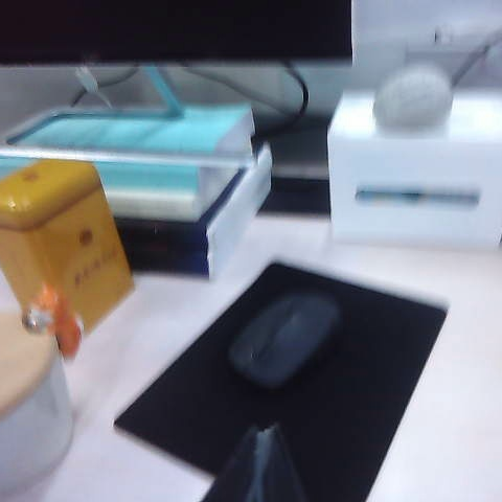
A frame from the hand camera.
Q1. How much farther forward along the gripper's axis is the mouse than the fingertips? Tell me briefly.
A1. Around 20.7 centimeters to go.

